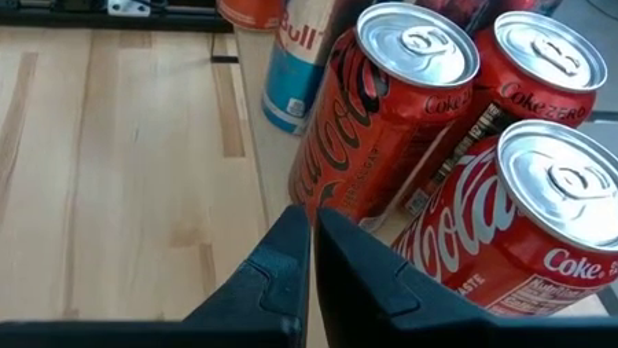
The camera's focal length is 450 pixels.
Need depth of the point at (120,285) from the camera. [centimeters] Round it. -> 36 centimeters.
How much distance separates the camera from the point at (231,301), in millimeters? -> 62 millimeters.
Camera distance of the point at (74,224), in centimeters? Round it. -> 38 centimeters.
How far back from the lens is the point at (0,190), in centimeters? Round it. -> 38 centimeters.
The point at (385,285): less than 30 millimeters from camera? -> No.
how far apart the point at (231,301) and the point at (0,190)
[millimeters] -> 413 millimeters.
